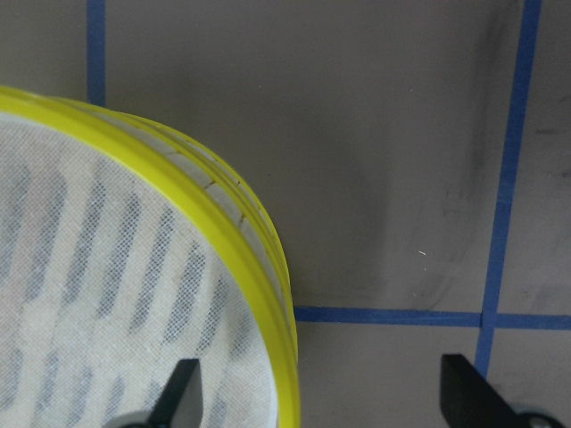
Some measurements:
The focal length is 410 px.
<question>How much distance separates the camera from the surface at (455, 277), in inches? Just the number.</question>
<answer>10.1</answer>
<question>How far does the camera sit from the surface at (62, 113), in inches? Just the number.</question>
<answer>4.6</answer>
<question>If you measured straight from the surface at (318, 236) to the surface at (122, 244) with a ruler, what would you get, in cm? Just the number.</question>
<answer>12.3</answer>
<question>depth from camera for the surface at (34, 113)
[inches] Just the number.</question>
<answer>4.6</answer>
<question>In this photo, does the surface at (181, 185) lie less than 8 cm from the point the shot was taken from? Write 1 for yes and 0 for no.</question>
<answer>0</answer>
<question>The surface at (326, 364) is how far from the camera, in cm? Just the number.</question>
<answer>26.4</answer>
